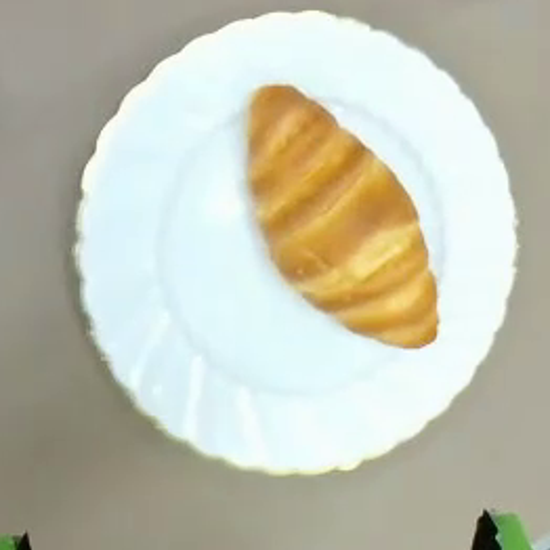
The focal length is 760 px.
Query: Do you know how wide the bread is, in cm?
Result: Around 7.1 cm across.
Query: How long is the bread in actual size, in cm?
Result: around 12.5 cm
